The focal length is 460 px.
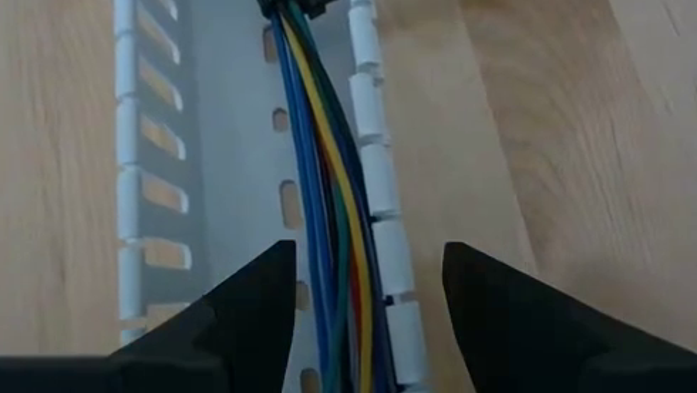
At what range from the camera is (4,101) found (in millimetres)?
140

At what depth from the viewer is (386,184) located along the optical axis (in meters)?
0.084

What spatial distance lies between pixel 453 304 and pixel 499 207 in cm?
3.9

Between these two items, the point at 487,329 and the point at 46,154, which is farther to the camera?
the point at 46,154

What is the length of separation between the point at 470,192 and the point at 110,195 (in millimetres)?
103

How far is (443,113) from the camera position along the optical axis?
0.437 ft

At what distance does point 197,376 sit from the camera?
47mm

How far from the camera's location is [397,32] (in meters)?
0.139

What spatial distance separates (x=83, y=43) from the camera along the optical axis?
0.143 m

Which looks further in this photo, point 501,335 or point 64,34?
point 64,34

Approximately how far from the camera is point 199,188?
12.7 cm

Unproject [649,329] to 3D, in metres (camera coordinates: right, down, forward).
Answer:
(0.076, 0.034, 0.120)

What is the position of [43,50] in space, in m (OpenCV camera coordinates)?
(-0.099, -0.047, 0.143)

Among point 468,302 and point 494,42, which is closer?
point 468,302

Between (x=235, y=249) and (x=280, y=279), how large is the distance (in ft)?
0.142

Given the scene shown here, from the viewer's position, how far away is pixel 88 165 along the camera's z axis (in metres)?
0.135

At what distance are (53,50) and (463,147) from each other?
13.3 cm
